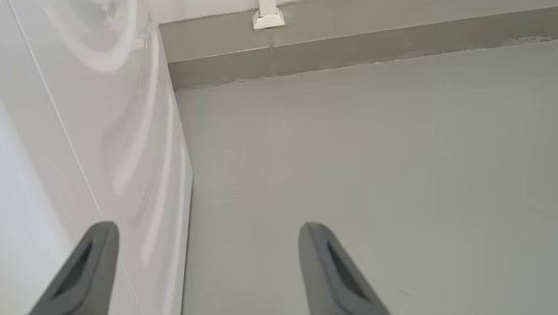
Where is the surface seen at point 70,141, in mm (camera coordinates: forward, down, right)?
(274, -11, -133)

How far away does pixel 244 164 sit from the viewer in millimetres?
767

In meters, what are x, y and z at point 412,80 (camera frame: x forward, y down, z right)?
(0.912, -0.144, 0.245)

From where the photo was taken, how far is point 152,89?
1.670 ft

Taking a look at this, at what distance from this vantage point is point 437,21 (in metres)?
0.955

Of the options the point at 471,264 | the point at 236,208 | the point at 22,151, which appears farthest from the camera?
the point at 236,208

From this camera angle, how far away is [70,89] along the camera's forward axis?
0.924 ft

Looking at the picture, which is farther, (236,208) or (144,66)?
(236,208)

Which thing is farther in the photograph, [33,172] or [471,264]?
[471,264]

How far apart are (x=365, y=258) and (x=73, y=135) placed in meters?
0.426

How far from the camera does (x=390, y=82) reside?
91.4cm

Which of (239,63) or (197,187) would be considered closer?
(197,187)

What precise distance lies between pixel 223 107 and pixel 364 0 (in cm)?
43.0

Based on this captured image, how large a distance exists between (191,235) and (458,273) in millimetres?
343

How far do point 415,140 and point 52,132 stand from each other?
630mm

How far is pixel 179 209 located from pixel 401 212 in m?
0.301

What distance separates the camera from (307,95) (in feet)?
3.001

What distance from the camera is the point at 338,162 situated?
2.465 ft

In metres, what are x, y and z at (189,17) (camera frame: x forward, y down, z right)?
(1.072, -0.336, -0.214)

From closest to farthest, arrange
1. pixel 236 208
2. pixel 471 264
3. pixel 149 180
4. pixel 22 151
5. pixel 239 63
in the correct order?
pixel 22 151 → pixel 149 180 → pixel 471 264 → pixel 236 208 → pixel 239 63

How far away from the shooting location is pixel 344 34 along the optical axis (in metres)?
0.961

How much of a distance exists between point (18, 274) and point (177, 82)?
0.742 metres

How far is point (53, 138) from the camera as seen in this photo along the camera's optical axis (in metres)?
0.252
